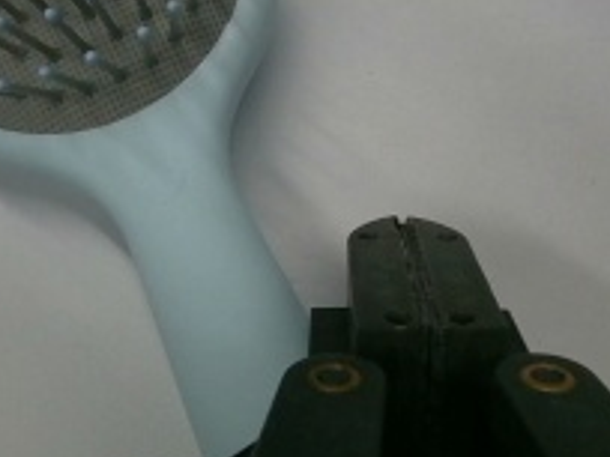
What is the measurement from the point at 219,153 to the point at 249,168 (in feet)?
0.121

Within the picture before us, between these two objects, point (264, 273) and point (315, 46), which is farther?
point (315, 46)

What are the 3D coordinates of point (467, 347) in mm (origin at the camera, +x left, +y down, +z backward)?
(-20, 14, -77)

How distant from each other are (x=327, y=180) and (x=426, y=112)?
27mm

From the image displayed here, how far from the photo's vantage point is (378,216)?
137 mm

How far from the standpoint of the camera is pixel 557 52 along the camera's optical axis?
0.142m

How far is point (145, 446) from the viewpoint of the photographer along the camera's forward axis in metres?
0.127

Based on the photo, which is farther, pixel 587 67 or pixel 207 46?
pixel 587 67

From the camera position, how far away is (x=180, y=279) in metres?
0.096

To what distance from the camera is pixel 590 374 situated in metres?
0.071

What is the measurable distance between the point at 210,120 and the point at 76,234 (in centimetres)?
5.0

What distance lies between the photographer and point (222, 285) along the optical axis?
0.096m

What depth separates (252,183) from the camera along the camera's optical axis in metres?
0.140

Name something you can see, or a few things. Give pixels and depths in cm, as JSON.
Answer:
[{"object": "brush handle", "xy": [207, 279], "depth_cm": 9.6}]

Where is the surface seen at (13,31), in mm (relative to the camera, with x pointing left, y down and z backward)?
(43, -30, -100)

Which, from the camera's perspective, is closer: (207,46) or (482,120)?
(207,46)

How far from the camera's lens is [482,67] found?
143 mm
